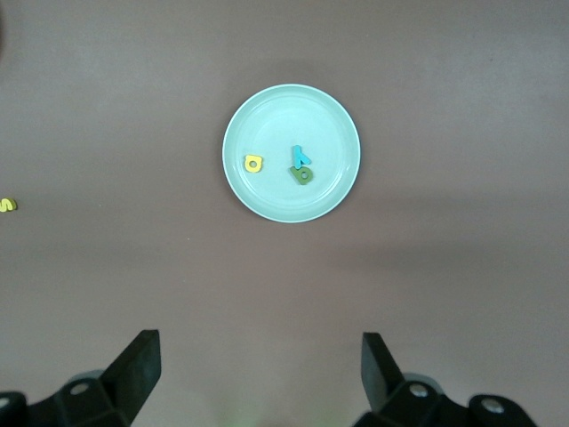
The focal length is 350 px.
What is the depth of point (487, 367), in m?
0.615
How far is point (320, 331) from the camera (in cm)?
59.7
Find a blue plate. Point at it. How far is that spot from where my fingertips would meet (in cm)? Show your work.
Where the fingertips would meet: at (264, 340), depth ~ 16.4 cm
Blue plate: at (283, 117), depth ~ 50.1 cm
Ahead = object depth - fingertip depth = 50.1 - 16.4 = 33.7 cm
Right of the fingertips ~ 0.6 cm
Down from the fingertips ~ -20.1 cm
Straight-line distance = sqrt(ahead**2 + right**2 + down**2) = sqrt(33.7**2 + 0.6**2 + (-20.1)**2) = 39.2 cm
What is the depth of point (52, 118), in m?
0.506
